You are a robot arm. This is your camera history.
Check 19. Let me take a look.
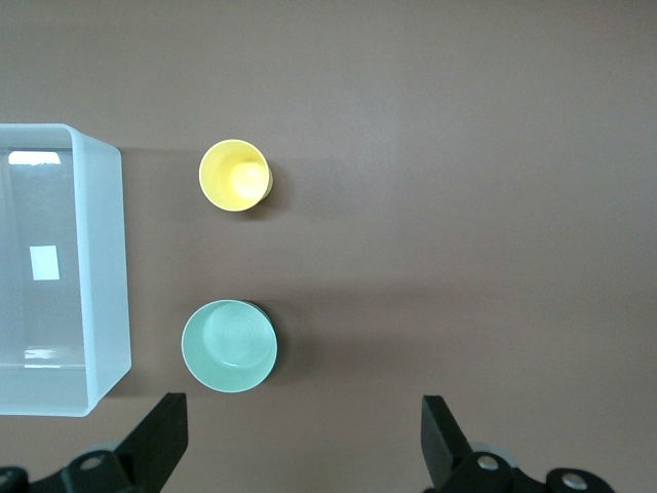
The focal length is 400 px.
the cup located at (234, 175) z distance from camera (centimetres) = 50.2
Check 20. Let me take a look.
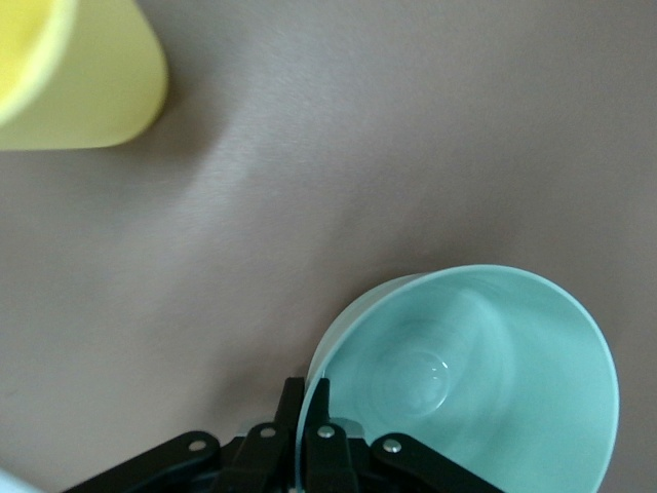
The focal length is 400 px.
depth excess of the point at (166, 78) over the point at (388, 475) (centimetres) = 4.9
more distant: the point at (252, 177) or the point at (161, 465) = point at (252, 177)
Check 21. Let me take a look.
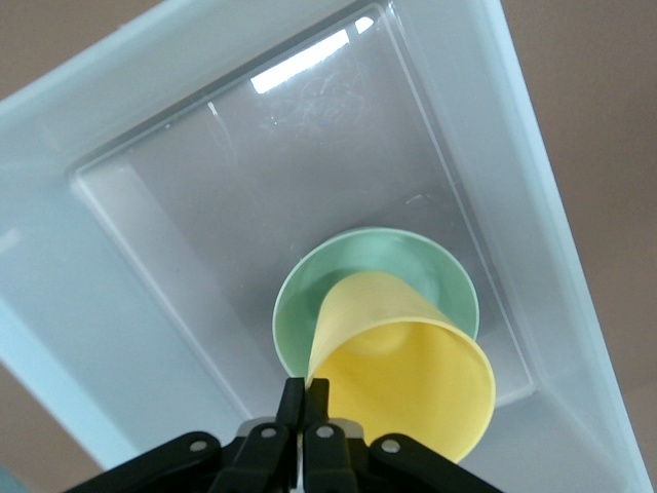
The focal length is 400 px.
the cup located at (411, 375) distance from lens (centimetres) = 22.6
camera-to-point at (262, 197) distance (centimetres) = 25.0
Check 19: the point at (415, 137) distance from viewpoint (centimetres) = 49.6
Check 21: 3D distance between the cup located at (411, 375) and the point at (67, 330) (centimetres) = 21.0
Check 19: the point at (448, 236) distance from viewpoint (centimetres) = 51.2
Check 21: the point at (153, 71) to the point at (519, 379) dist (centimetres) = 30.9
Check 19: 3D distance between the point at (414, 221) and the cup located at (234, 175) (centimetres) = 23.6
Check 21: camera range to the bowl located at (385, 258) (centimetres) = 25.8
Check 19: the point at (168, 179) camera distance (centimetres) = 51.2
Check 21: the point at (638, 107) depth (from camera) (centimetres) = 23.3
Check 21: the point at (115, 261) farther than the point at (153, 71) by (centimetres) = 8.7
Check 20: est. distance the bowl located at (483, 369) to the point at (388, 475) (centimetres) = 9.2
